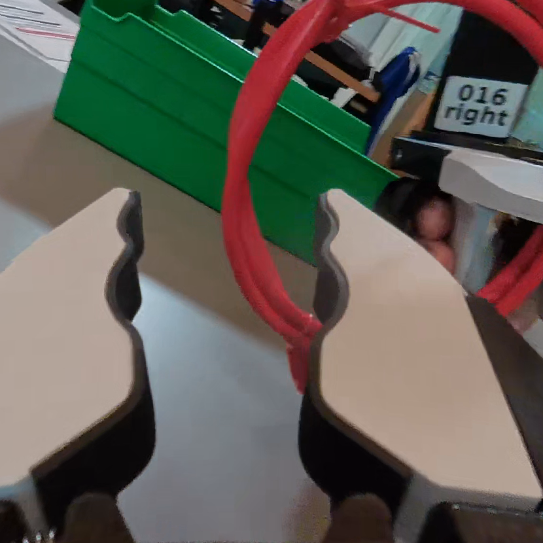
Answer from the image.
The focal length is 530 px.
<question>4 inches: is the spot at <489, 44> farther than that from the camera?</question>
<answer>yes</answer>
<question>Tell me by how much the spot at <333, 29> is farther from the camera than the spot at <339, 366>.</question>
<answer>Behind the spot at <339, 366>, at a greater camera distance, sits the spot at <333, 29>, by 2.4 inches.</answer>
<question>the depth at the spot at <81, 60>?</question>
<answer>The estimated depth of the spot at <81, 60> from the camera is 14.5 inches.</answer>
